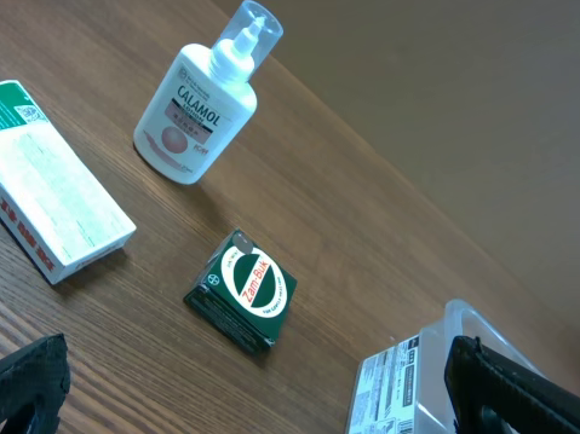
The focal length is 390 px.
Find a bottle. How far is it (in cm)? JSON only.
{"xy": [201, 108], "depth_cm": 26.1}
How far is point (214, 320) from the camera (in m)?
0.254
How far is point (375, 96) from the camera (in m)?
0.574
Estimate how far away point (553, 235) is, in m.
0.617
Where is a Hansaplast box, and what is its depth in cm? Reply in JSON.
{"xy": [241, 294], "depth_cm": 25.2}
